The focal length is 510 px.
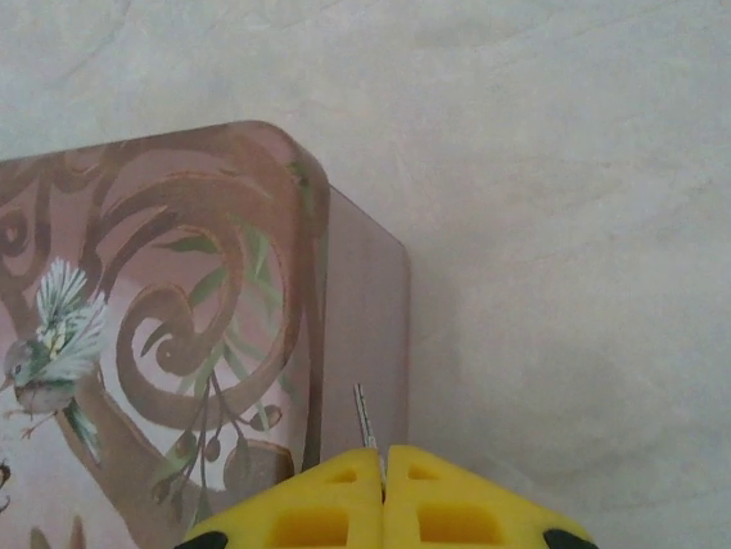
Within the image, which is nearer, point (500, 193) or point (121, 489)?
point (121, 489)

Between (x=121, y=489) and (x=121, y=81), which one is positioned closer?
(x=121, y=489)

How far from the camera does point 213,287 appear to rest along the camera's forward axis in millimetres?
98

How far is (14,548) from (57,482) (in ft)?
0.057

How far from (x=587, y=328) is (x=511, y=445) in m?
0.043

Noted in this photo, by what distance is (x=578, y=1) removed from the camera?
17.0 centimetres

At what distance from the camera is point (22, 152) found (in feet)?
0.847

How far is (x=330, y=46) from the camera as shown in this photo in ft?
0.665

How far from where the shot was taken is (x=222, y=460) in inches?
3.57

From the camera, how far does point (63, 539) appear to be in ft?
0.332

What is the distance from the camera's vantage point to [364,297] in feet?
0.403

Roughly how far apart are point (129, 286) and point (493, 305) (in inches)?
4.24

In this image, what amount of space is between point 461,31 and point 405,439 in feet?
0.474

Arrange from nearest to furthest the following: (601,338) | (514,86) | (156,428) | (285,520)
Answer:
(285,520) → (156,428) → (601,338) → (514,86)

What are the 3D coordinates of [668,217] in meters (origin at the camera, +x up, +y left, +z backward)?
(0.017, -0.091, -0.149)

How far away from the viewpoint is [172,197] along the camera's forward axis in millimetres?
106

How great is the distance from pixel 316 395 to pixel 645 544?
0.111 metres

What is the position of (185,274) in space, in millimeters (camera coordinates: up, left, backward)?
(0, 36, -101)

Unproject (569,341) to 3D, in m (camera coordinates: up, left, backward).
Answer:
(-0.020, -0.063, -0.153)

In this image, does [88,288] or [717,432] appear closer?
[88,288]

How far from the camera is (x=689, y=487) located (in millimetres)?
135

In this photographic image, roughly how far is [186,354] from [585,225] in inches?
4.85

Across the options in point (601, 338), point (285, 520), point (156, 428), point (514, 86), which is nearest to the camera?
point (285, 520)
